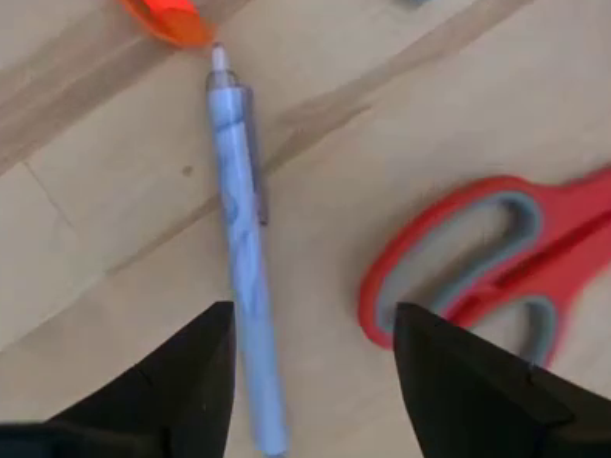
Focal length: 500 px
**Does the greyish pen appear on the left or right relative to the tool tip?**
Left

**How far to the side of the end effector does the scissors lie?**
Right 6.6 cm

**Give the depth of the scissors relative to the camera.**
Around 16.6 cm

**how far till the fingertips are even with the greyish pen**
Around 5.4 cm

